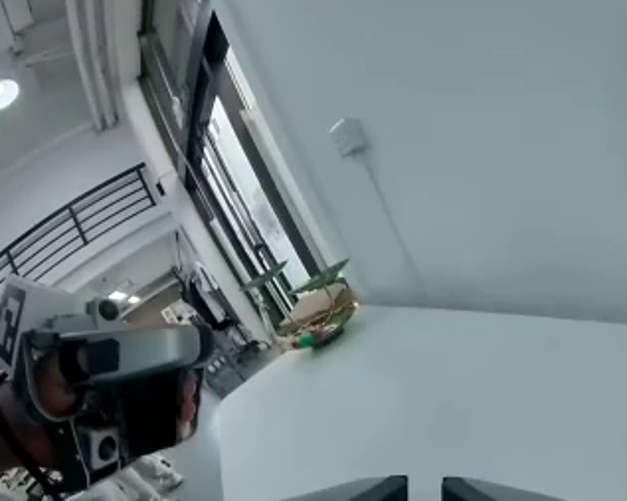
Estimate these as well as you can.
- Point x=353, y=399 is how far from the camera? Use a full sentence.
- The distance between the lens and point x=353, y=399 is 0.511 metres.
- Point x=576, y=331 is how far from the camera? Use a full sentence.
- The distance between the lens and point x=576, y=331 is 0.316 metres.
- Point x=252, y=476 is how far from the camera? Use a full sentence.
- The distance between the lens and point x=252, y=476 is 0.453 metres.
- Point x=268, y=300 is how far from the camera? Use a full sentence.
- The distance between the lens and point x=268, y=300 is 3.686 metres.
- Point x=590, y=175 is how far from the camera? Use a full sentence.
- The distance between the lens and point x=590, y=175 is 0.376 metres.
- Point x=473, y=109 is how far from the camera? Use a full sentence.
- The distance between the lens and point x=473, y=109 is 0.536 metres.
